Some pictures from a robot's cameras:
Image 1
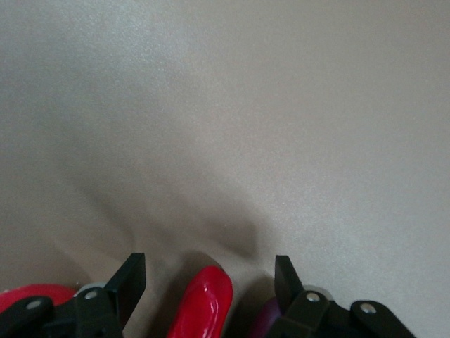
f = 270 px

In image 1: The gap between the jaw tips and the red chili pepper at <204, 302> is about 3.1 cm.
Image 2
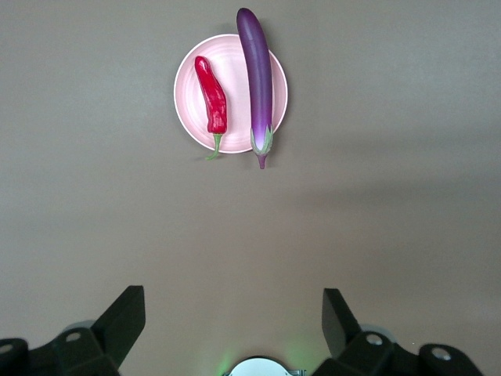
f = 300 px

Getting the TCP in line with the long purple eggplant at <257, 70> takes 1.6 cm right and 22.2 cm up.
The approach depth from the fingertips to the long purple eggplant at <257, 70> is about 32.7 cm.
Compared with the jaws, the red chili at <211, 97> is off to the left.
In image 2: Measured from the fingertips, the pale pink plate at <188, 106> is 44.6 cm away.
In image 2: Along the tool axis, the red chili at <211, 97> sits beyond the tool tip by 36.3 cm.
